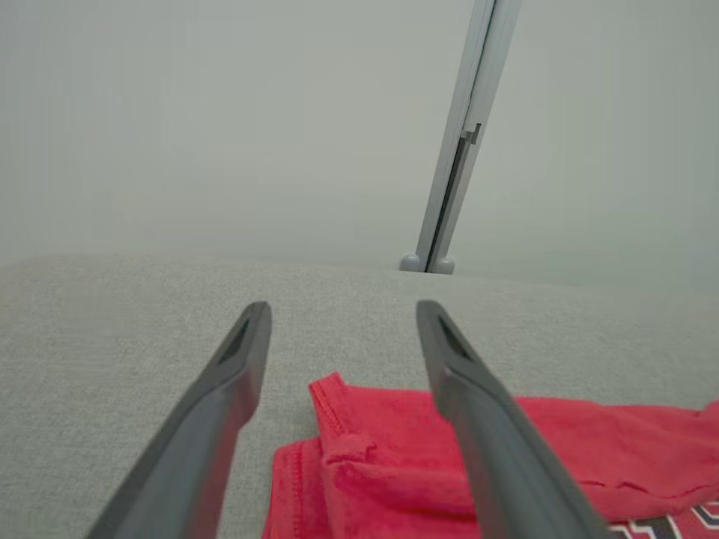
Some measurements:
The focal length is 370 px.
Which has the larger depth value, the surface at (0, 252) or the surface at (446, 339)? Return JSON.
Answer:
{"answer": "surface at (0, 252)"}
farther from camera: the surface at (568, 38) than the surface at (522, 181)? Return JSON.
Answer:
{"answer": false}
How far is it from the surface at (451, 266) over to the surface at (282, 419)? Answer in centimeters. A rough figure will do. Return JSON.
Answer:
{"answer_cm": 63}
What's the z-distance of the surface at (282, 419) from the camera? Answer in centimeters. A rough figure will do. Return JSON.
Answer:
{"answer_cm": 22}
In terms of distance to the camera, which is greater: the surface at (223, 394) or the surface at (451, 266)? Return JSON.
Answer:
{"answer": "surface at (451, 266)"}
